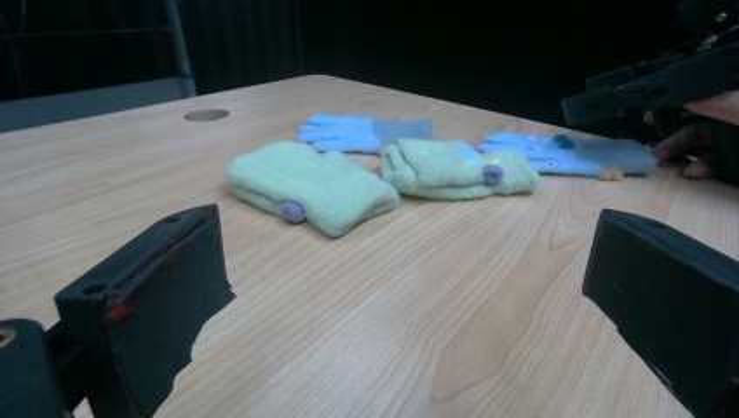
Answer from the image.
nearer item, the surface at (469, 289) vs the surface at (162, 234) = the surface at (162, 234)
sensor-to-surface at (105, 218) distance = 24.3 centimeters
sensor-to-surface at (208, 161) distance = 32.4 centimeters
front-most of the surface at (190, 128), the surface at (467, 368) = the surface at (467, 368)
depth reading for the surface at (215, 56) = 152.2 centimeters
